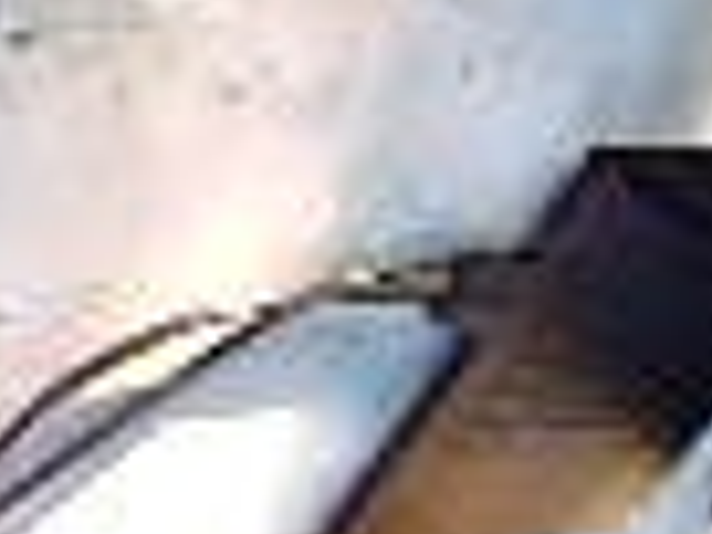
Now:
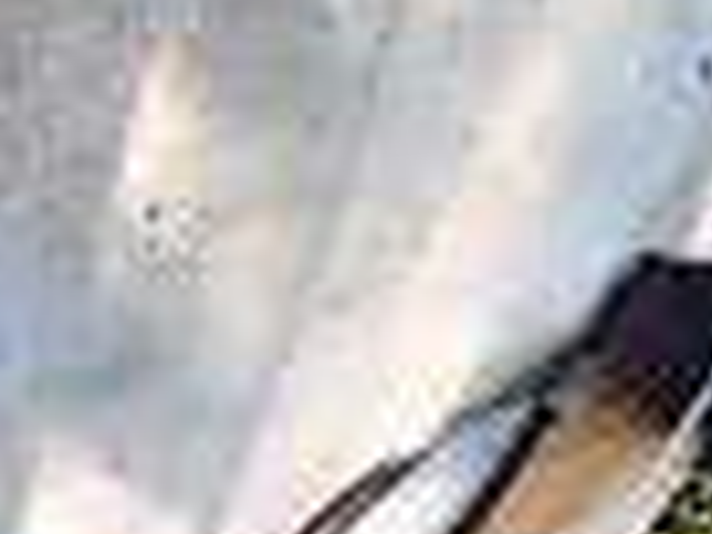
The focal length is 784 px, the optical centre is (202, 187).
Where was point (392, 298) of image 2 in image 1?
[152, 63]
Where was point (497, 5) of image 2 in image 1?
out of view
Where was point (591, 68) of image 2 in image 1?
out of view
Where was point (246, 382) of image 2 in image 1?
out of view
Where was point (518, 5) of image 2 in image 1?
out of view
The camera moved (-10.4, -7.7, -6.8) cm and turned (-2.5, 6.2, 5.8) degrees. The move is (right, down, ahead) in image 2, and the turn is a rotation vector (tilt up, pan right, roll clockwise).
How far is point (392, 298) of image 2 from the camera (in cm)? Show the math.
Match in image 1: (152, 63)
Lens distortion: small
With the camera's turn undone = (152, 63) rotated by (2.5, -6.2, -5.8) degrees = (51, 36)
Parallax in x = 51 - 392 = -341 px
Pixels from centre = 51 - 202 = -151 px
Depth = (focal length × move right - pixels from centre × move ahead) / parallax = (784 × (-10.4) - (-151) × (-6.8)) / (-341) = (-8153.6 - 1026.8) / (-341) = -9180.4 / (-341) = 26.9 cm
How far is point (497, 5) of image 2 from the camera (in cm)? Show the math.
Match in image 1: out of view, so can't triangulate
Depth by eye ≈ 23.2 cm
